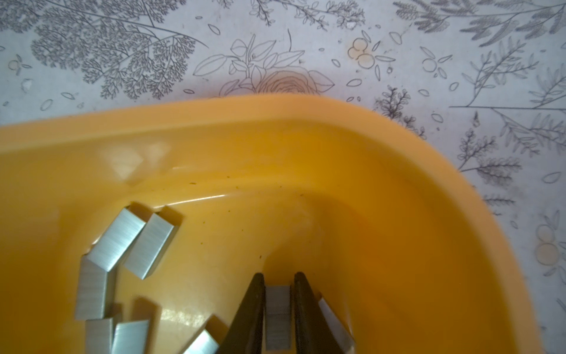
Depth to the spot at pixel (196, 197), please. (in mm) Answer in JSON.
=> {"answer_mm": 100}
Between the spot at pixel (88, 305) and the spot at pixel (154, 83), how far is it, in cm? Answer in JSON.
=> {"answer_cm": 11}
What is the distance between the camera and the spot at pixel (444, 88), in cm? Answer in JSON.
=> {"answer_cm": 11}
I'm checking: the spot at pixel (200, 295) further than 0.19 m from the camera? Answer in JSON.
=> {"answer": false}
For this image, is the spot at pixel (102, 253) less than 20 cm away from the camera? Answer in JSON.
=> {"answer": true}
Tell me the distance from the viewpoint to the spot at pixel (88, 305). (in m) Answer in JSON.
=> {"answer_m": 0.09}
